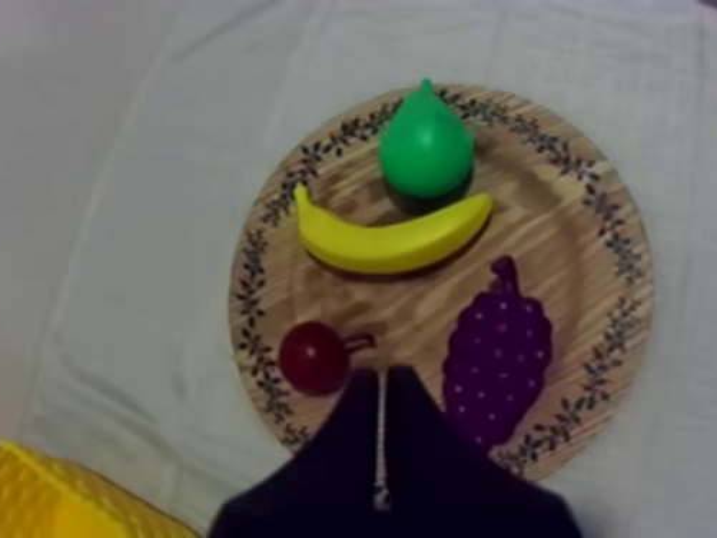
The distance from the camera to the point at 361,189 comes out to 0.449m.
The real-world distance between the point at 394,89 and the point at 494,325 is approximately 0.226m.
The actual distance between the point at 671,268 and the point at 361,189 is close to 0.251m.
The estimated depth of the point at 671,268 from the camera is 0.355m.
